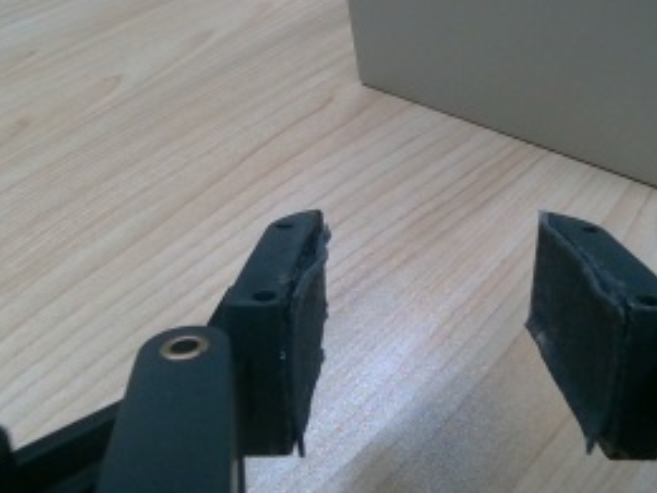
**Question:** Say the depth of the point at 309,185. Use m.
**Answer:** about 0.18 metres

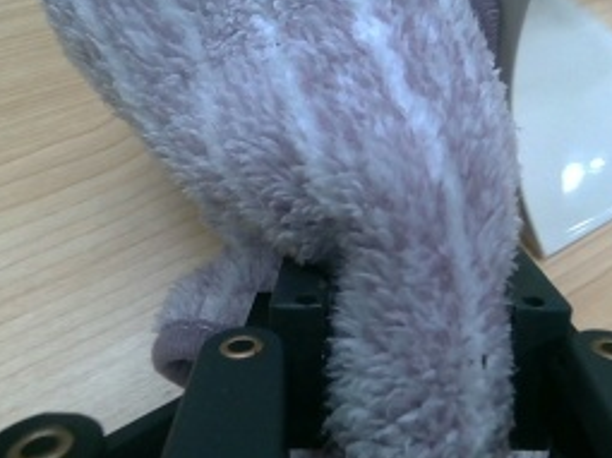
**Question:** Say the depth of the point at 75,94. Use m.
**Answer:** about 0.18 metres

